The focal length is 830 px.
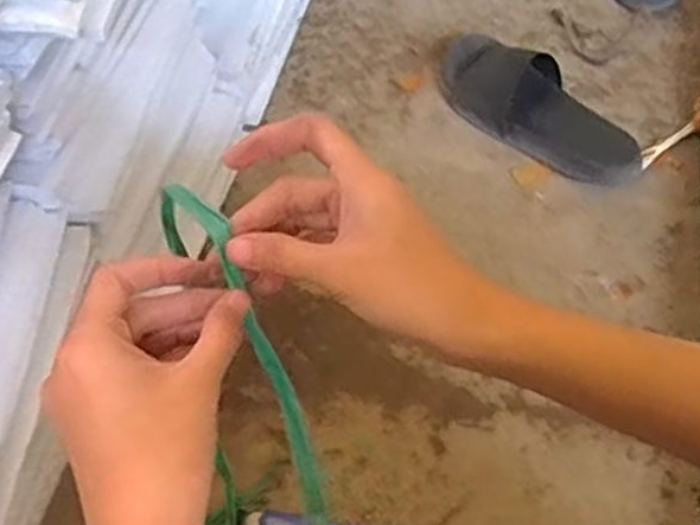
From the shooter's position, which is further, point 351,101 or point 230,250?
point 351,101

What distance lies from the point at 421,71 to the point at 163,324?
721 mm

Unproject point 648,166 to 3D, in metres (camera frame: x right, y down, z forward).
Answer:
(0.332, -0.107, 0.892)

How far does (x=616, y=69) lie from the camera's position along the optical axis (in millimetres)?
1005

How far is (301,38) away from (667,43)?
469mm

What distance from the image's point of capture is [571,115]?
927mm

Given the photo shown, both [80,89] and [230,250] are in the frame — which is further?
[80,89]

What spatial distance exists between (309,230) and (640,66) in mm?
771

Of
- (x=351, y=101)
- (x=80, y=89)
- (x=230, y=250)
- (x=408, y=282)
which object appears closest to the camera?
(x=408, y=282)

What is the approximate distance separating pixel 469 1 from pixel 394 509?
697 millimetres

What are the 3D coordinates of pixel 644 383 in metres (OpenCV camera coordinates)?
(0.113, 0.046, 0.309)

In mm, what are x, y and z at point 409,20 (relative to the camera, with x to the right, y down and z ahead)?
(81, -317, 1077)

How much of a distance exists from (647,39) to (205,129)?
57.2 centimetres

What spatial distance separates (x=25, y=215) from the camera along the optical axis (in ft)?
2.090

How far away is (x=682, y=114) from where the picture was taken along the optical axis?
962 mm

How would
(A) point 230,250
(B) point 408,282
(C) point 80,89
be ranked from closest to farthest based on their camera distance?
(B) point 408,282, (A) point 230,250, (C) point 80,89

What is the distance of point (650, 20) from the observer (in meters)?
1.035

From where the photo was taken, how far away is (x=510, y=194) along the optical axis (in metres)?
0.898

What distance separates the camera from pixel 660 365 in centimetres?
30.8

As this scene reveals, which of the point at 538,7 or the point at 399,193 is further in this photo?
the point at 538,7

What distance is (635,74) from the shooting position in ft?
3.285

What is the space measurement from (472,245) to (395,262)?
0.555 metres

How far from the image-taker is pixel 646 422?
31.6 cm
